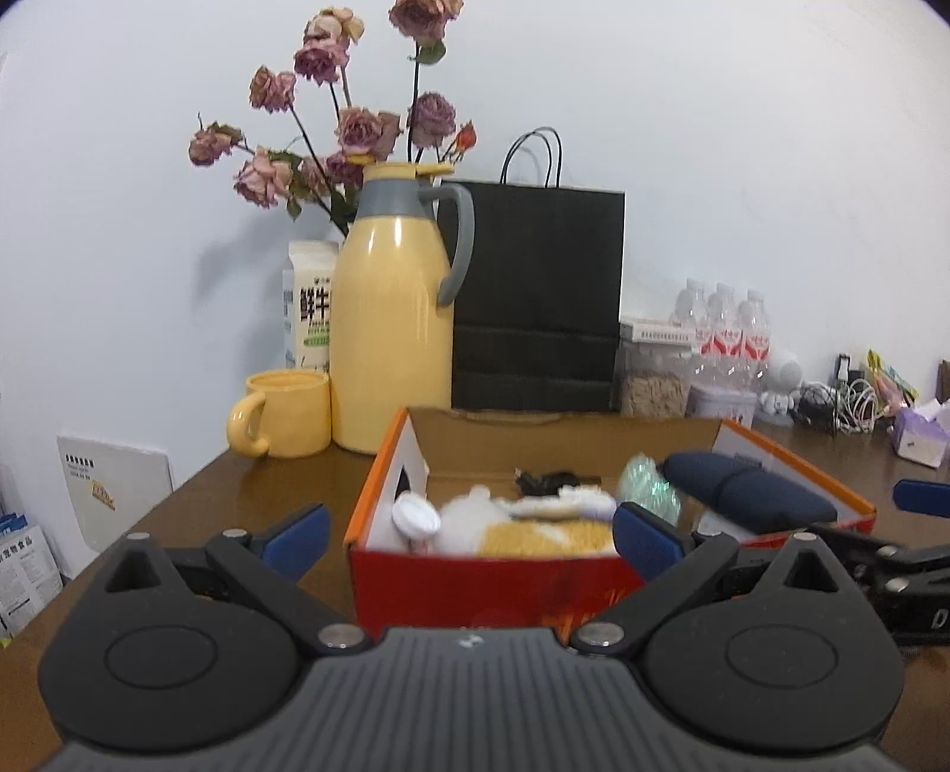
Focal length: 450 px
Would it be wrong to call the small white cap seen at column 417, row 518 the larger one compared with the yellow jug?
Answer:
Yes.
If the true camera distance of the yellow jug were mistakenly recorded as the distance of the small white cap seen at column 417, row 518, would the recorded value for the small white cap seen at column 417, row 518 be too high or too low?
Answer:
Too high.
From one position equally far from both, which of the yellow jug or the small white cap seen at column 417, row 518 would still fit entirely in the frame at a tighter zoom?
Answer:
The small white cap.
